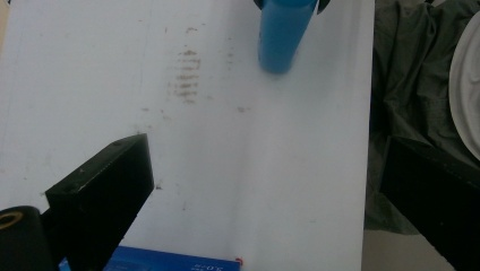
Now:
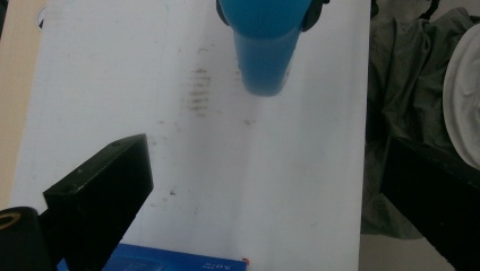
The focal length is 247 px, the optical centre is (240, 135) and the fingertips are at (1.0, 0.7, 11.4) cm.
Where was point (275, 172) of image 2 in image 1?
[272, 164]
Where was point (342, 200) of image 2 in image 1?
[344, 194]
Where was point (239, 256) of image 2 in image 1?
[232, 256]
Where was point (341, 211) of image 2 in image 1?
[343, 207]
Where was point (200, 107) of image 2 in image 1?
[189, 93]
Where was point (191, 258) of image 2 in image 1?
[179, 258]
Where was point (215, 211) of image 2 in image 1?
[206, 207]
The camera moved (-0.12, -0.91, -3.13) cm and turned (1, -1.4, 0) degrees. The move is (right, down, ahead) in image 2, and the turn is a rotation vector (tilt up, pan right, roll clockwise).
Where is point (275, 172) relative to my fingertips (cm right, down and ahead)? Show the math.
Same point in image 1: (272, 164)
Lens distortion: small
Without the rotation = (272, 164) rotated by (-1, 1.4, 0) degrees = (278, 168)
Parallax in y = 168 - 172 = -4 px, too small to triangulate
Depth by eye ≈ 33.9 cm
Right of the camera = (x - centre x) · depth / focal length = (275 - 240) · 33.9 / 247 = 4.8 cm
Down from the camera = (y - centre y) · depth / focal length = (172 - 135) · 33.9 / 247 = 5.1 cm
Offset = (right, down, depth) - fingertips = (4.8, 5.1, 33.9) - (1.0, 0.7, 11.4) = (3.8, 4.4, 22.5) cm
If I closed now, would that point be between the fingertips? no
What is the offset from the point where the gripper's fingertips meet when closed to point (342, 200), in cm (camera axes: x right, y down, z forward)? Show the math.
Same point in image 1: (344, 194)
Lens distortion: small
Without the rotation = (344, 194) rotated by (-1, 1.4, 0) degrees = (352, 199)
Parallax in x = 352 - 342 = 10 px
Pixels from centre = 352 - 240 = 112 px
Depth = (focal length · move right - pixels from centre · move ahead) / parallax = (247 · (-0.12) - 112 · (-3.13)) / 10 = (-29.64 - (-350.56)) / 10 = 320.92 / 10 = 32.1 cm
Right of the camera ≈ 13.4 cm
Down from the camera ≈ 8.5 cm
Offset = (right, down, depth) - fingertips = (13.4, 8.5, 32.1) - (1.0, 0.7, 11.4) = (12.4, 7.8, 20.7) cm
If I closed now, would that point be between the fingertips? no
